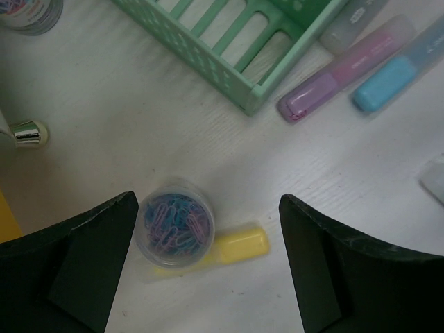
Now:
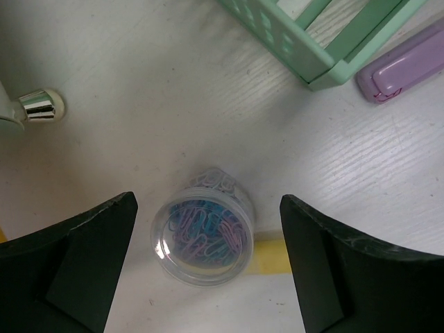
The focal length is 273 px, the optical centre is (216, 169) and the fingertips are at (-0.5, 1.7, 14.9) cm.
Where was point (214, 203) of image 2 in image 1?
[181, 200]
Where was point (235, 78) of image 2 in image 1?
[192, 109]
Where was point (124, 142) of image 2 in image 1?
[101, 163]
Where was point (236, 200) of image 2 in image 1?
[200, 196]
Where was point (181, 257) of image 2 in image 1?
[156, 251]
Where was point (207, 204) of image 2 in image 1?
[176, 202]
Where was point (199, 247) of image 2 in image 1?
[171, 238]
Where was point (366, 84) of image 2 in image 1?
[284, 110]
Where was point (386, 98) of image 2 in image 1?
[297, 117]
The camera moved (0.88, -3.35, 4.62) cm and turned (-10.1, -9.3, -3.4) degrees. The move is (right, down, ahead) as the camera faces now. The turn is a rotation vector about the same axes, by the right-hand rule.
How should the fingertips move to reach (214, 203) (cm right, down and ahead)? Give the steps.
In image 1: (181, 200)
Lens distortion: small
Without the rotation = (181, 200) rotated by (10.1, 9.3, 3.4) degrees = (225, 151)
Disparity in y = 151 - 203 = -52 px
Pixels from centre = 151 - 169 = -18 px
Depth = (focal length × move down - pixels from centre × move ahead) / disparity = (273 × (-3.35) - (-18) × 4.62) / (-52) = (-914.55 - (-83.16)) / (-52) = -831.39 / (-52) = 16.0 cm
Right of the camera = (x - centre x) × depth / focal length = (214 - 216) × 16.0 / 273 = -0.1 cm
Down from the camera = (y - centre y) × depth / focal length = (203 - 169) × 16.0 / 273 = 2.0 cm
From the fingertips = (right, down, depth) - fingertips = (-0.1, 2.0, 16.0) - (-0.5, 1.7, 14.9) = (0.4, 0.3, 1.1) cm
Would the fingertips close on that exact spot? maybe
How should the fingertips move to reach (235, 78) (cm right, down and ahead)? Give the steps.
In image 1: (192, 109)
Lens distortion: small
Without the rotation = (192, 109) rotated by (10.1, 9.3, 3.4) degrees = (242, 56)
Disparity in y = 56 - 78 = -22 px
Pixels from centre = 56 - 169 = -113 px
Depth = (focal length × move down - pixels from centre × move ahead) / disparity = (273 × (-3.35) - (-113) × 4.62) / (-22) = (-914.55 - (-522.06)) / (-22) = -392.49 / (-22) = 17.8 cm
Right of the camera = (x - centre x) × depth / focal length = (235 - 216) × 17.8 / 273 = 1.2 cm
Down from the camera = (y - centre y) × depth / focal length = (78 - 169) × 17.8 / 273 = -5.9 cm
From the fingertips = (right, down, depth) - fingertips = (1.2, -5.9, 17.8) - (-0.5, 1.7, 14.9) = (1.7, -7.6, 2.9) cm
Would the fingertips close on that exact spot? no
